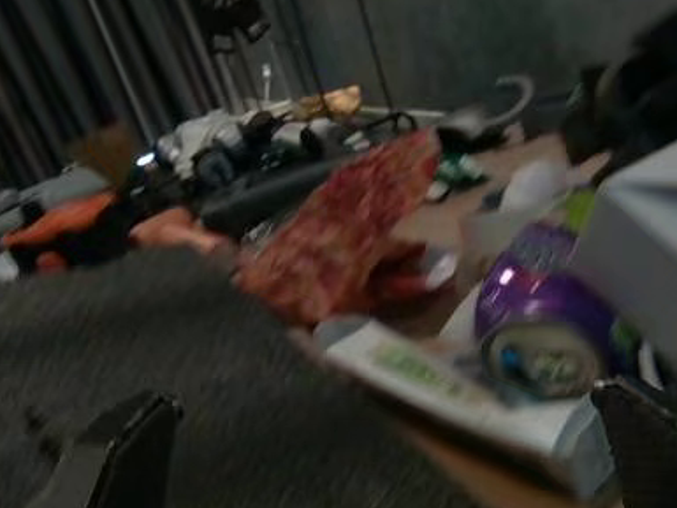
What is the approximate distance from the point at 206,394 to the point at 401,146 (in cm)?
21.1

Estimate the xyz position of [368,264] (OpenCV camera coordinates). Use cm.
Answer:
(1.6, 0.6, 38.0)

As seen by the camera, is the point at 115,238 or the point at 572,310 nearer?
the point at 572,310

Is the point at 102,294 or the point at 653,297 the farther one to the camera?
the point at 102,294

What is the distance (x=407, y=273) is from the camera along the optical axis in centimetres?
39.4

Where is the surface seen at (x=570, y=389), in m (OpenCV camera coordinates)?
(0.088, 0.052, 0.270)

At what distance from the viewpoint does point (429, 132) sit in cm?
40.9

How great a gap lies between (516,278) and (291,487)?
0.132m

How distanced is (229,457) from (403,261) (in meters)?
0.196

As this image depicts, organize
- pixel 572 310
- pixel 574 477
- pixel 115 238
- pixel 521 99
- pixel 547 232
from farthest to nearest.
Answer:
pixel 521 99 > pixel 115 238 > pixel 547 232 > pixel 572 310 > pixel 574 477

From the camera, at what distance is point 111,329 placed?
28.5 centimetres

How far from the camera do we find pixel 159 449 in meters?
0.091

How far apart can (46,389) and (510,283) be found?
18.4 centimetres

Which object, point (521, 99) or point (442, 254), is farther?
point (521, 99)

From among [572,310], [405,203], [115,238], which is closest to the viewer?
[572,310]

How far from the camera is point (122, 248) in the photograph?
527mm

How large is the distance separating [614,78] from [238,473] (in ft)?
0.760

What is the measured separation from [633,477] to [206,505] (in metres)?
0.147

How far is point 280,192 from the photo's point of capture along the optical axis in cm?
58.9

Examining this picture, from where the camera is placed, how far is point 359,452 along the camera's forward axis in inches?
9.31

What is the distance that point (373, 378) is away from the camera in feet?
0.992

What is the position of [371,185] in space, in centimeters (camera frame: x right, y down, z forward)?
(1.9, -3.8, 40.9)

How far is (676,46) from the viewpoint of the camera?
0.300m
